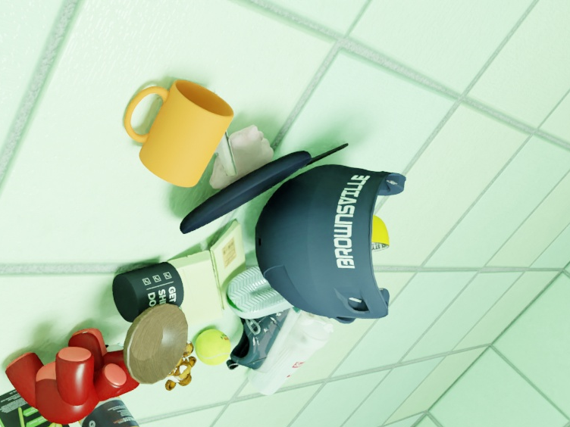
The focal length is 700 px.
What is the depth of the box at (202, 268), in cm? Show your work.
Opposite edges: (235, 219), (194, 331)
Real size across the view ≈ 19.0 cm
Size in the image = sqrt((235 - 194)^2 + (331 - 219)^2) = 119 px
Distance from the camera = focal length * real size / size in the image = 700 * 19.0 / 119 = 111.8 cm
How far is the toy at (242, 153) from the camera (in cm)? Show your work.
Opposite edges: (209, 182), (271, 146)
Real size across the view ≈ 9.4 cm
Size in the image = sqrt((271 - 209)^2 + (182 - 146)^2) = 72 px
Distance from the camera = focal length * real size / size in the image = 700 * 9.4 / 72 = 91.4 cm
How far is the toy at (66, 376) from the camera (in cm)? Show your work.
Opposite edges: (24, 400), (122, 350)
Real size across the view ≈ 15.9 cm
Size in the image = sqrt((122 - 24)^2 + (400 - 350)^2) = 110 px
Distance from the camera = focal length * real size / size in the image = 700 * 15.9 / 110 = 101.2 cm
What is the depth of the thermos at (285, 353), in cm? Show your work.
Opposite edges: (315, 315), (263, 394)
Real size across the view ≈ 19.8 cm
Size in the image = sqrt((315 - 263)^2 + (394 - 315)^2) = 95 px
Distance from the camera = focal length * real size / size in the image = 700 * 19.8 / 95 = 145.9 cm
